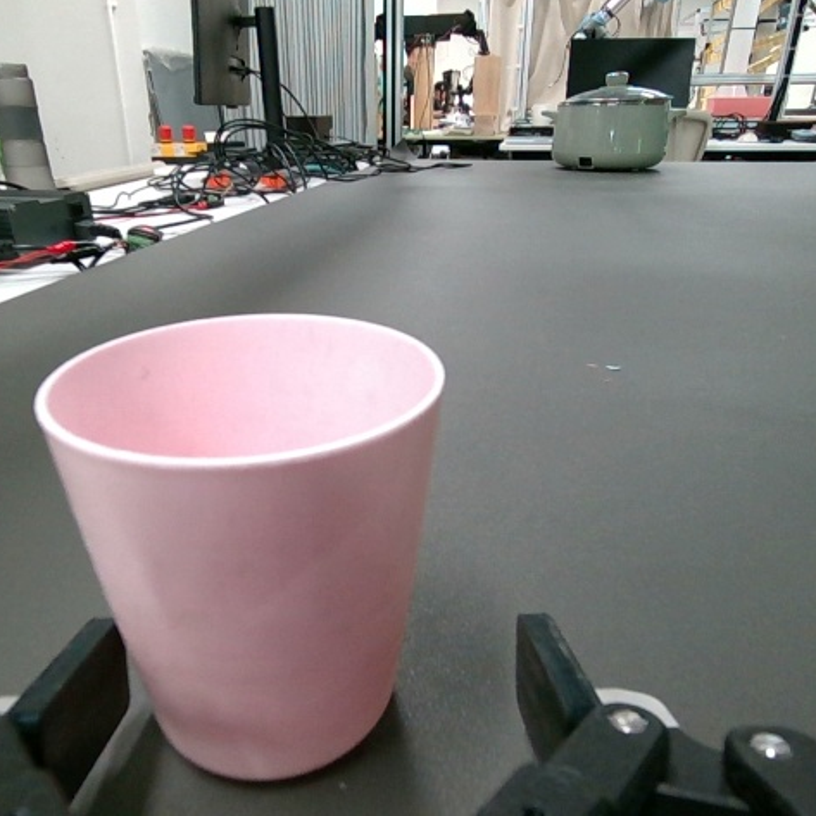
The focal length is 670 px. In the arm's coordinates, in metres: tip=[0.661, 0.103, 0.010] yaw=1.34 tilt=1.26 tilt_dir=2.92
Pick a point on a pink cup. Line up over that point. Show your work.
Pink cup: pixel (271, 540)
Going straight down, the gripper lands at: (327, 673)
Gap right in the picture ~ -0.002 m
Gap up in the picture ~ -0.043 m, ignoring height (the point only appears above the landing spot because of the viewpoint)
Picture right, in the arm's axes = (cos(yaw), sin(yaw)) = (cos(1.34), sin(1.34)) = (0.229, 0.973)
Picture up, in the arm's axes = (-sin(yaw), cos(yaw)) = (-0.973, 0.229)
Move = gap right * picture right + gap up * picture up = -0.002 * (0.229, 0.973) + (-0.043) * (-0.973, 0.229) = (0.041, -0.012) m
Target = tip + move = (0.661, 0.103) + (0.041, -0.012) = (0.702, 0.091) m
Distance to move = sqrt(0.041**2 + (-0.012)**2) = 0.043 m
Lined up before moving (within 0.02 m)? 0.043 >= 0.02, so no
